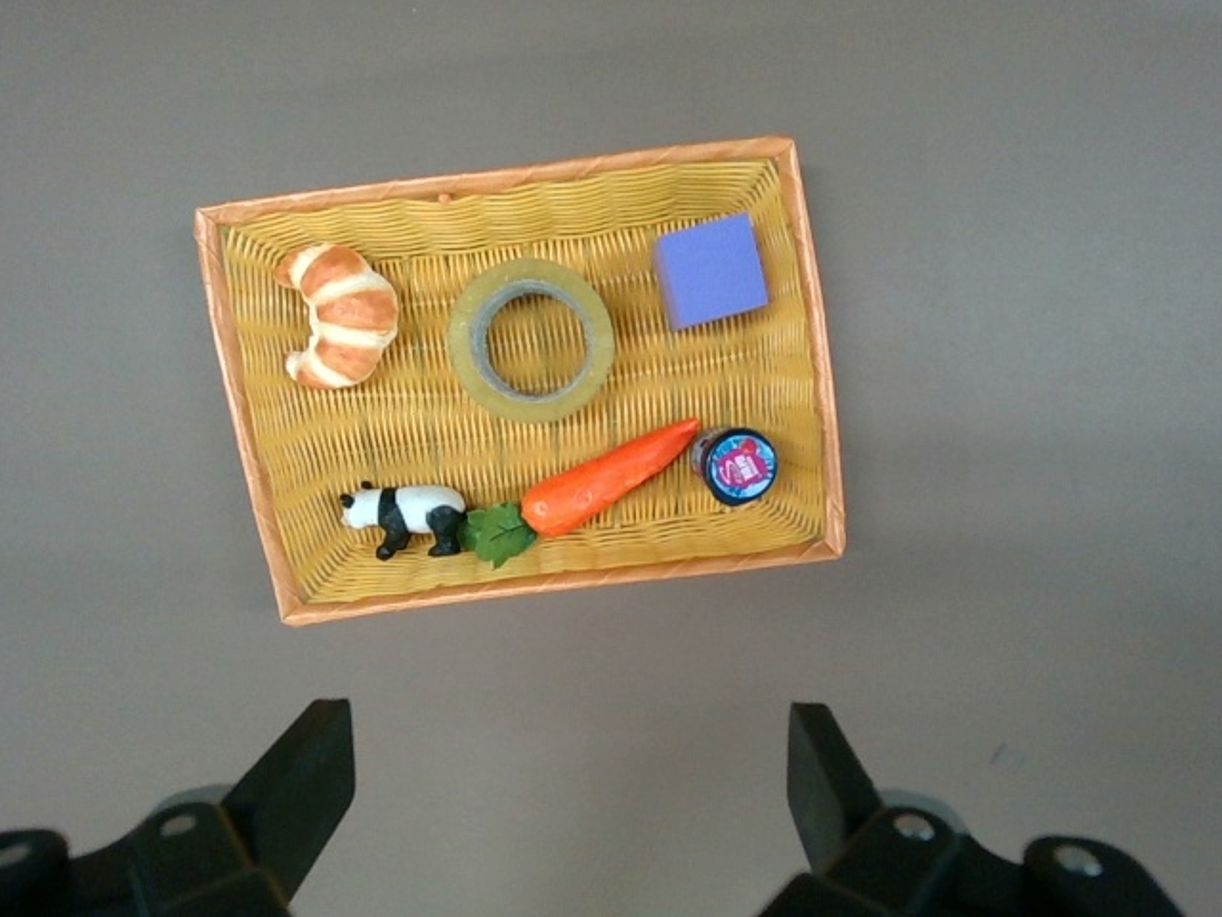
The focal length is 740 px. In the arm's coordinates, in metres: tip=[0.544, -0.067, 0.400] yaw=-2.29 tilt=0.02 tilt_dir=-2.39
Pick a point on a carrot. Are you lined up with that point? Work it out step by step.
Carrot: pixel (569, 497)
Going straight down, the gripper lands at: (595, 508)
Offset right in the picture: about -0.018 m
Offset up in the picture: about 0.008 m
Picture right, in the arm's axes = (cos(yaw), sin(yaw)) = (cos(-2.29), sin(-2.29)) = (-0.659, -0.752)
Picture up, in the arm's axes = (-sin(yaw), cos(yaw)) = (0.752, -0.659)
Move = offset right * picture right + offset up * picture up = -0.018 * (-0.659, -0.752) + 0.008 * (0.752, -0.659) = (0.018, 0.008) m
Goal = tip + move = (0.544, -0.067) + (0.018, 0.008) = (0.562, -0.059) m
Length of the move = sqrt(0.018^2 + 0.008^2) = 0.01970 m
Lined up (within 0.02 m)? 0.01970 < 0.02, so yes
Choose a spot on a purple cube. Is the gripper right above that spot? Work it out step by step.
Purple cube: pixel (711, 272)
Going straight down, the gripper lands at: (595, 508)
Offset right in the picture: about 0.079 m
Offset up in the picture: about 0.158 m
Picture right, in the arm's axes = (cos(yaw), sin(yaw)) = (cos(-2.29), sin(-2.29)) = (-0.659, -0.752)
Picture up, in the arm's axes = (-sin(yaw), cos(yaw)) = (0.752, -0.659)
Move = offset right * picture right + offset up * picture up = 0.079 * (-0.659, -0.752) + 0.158 * (0.752, -0.659) = (0.067, -0.164) m
Goal = tip + move = (0.544, -0.067) + (0.067, -0.164) = (0.611, -0.231) m
Length of the move = sqrt(0.067^2 + (-0.164)^2) = 0.177 m
Lined up (within 0.02 m)? 0.177 >= 0.02, so no
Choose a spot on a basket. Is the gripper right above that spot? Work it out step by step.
Basket: pixel (409, 425)
Going straight down, the gripper lands at: (595, 508)
Offset right in the picture: about -0.138 m
Offset up in the picture: about 0.062 m
Picture right, in the arm's axes = (cos(yaw), sin(yaw)) = (cos(-2.29), sin(-2.29)) = (-0.659, -0.752)
Picture up, in the arm's axes = (-sin(yaw), cos(yaw)) = (0.752, -0.659)
Move = offset right * picture right + offset up * picture up = -0.138 * (-0.659, -0.752) + 0.062 * (0.752, -0.659) = (0.138, 0.063) m
Goal = tip + move = (0.544, -0.067) + (0.138, 0.063) = (0.682, -0.004) m
Length of the move = sqrt(0.138^2 + 0.063^2) = 0.152 m
Lined up (within 0.02 m)? 0.152 >= 0.02, so no
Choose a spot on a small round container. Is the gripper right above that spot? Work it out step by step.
Small round container: pixel (732, 457)
Going straight down, the gripper lands at: (595, 508)
Offset right in the picture: about 0.089 m
Offset up in the picture: about 0.038 m
Picture right, in the arm's axes = (cos(yaw), sin(yaw)) = (cos(-2.29), sin(-2.29)) = (-0.659, -0.752)
Picture up, in the arm's axes = (-sin(yaw), cos(yaw)) = (0.752, -0.659)
Move = offset right * picture right + offset up * picture up = 0.089 * (-0.659, -0.752) + 0.038 * (0.752, -0.659) = (-0.030, -0.092) m
Goal = tip + move = (0.544, -0.067) + (-0.030, -0.092) = (0.514, -0.159) m
Length of the move = sqrt((-0.030)^2 + (-0.092)^2) = 0.097 m
Lined up (within 0.02 m)? 0.097 >= 0.02, so no
